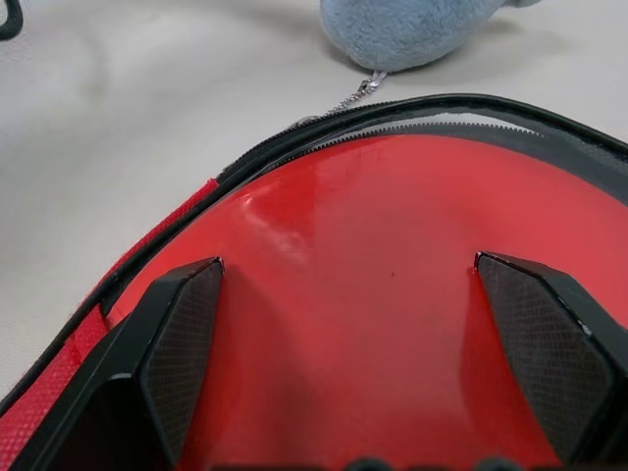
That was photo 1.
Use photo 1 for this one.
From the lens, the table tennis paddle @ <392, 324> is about 0.096 m away.
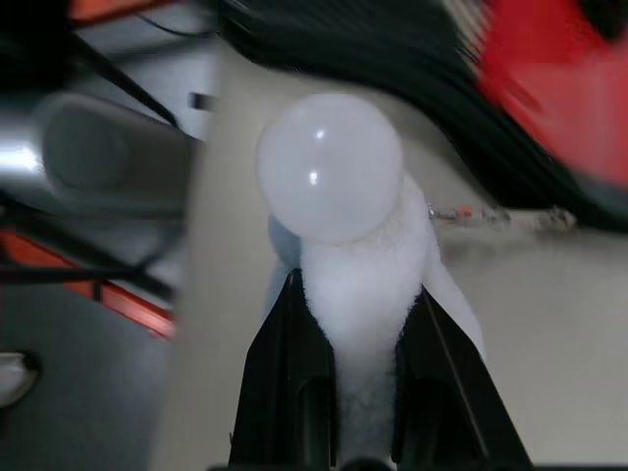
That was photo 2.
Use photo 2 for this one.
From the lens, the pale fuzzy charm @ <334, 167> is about 0.067 m away.
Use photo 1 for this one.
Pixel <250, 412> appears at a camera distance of 0.087 m.
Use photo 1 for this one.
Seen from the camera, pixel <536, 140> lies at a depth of 0.131 m.
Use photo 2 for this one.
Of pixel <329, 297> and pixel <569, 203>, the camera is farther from pixel <569, 203>.
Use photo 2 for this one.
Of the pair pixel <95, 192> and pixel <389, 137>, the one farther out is pixel <95, 192>.
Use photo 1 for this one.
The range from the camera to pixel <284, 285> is 0.104 m.
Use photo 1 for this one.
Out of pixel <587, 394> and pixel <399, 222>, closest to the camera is pixel <587, 394>.
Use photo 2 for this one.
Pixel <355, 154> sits 0.067 m from the camera.
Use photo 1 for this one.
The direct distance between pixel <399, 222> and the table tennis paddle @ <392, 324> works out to 0.031 m.
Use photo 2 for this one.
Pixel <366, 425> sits 0.066 m from the camera.
